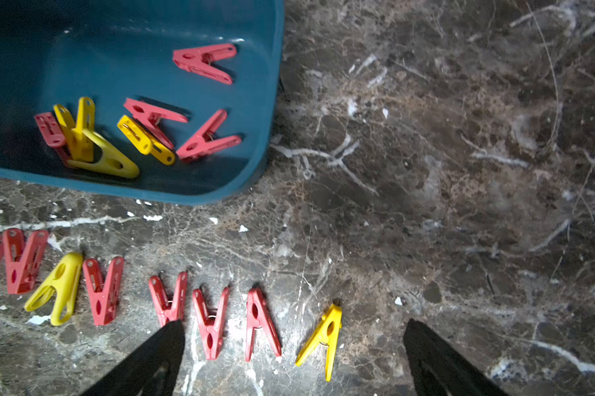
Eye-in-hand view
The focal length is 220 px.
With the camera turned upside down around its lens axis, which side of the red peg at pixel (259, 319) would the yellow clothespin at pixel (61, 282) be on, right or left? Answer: Right.
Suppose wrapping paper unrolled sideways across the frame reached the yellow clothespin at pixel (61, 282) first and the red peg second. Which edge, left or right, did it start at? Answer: Left.
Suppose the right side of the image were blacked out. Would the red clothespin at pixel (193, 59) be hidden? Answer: No.
